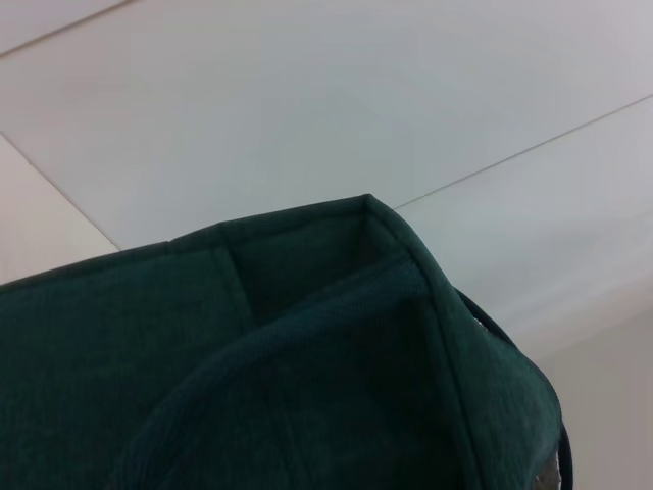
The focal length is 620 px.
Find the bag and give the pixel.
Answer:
[307,357]

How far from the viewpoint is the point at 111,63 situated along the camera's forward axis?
16.57 inches

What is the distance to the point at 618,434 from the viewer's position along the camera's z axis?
1.590 meters

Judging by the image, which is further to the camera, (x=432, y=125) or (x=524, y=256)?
(x=524, y=256)

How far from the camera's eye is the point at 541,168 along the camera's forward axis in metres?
0.759

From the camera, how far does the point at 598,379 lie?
1627 millimetres

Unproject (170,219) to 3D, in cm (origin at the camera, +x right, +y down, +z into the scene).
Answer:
(-14.0, -2.7, 58.6)

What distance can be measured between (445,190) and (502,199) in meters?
0.111

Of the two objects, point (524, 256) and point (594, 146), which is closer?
point (594, 146)

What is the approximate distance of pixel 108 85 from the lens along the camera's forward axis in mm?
434

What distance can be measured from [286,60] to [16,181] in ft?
0.688

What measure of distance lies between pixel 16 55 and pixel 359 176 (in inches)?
13.36

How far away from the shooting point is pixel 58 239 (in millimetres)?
460

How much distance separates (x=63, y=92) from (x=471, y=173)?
0.453 m

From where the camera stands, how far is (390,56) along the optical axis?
50.8 centimetres

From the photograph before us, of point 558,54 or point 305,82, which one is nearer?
point 305,82

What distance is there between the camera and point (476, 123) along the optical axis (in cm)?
63.1

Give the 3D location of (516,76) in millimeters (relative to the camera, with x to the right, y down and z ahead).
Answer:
(185, -162, 589)
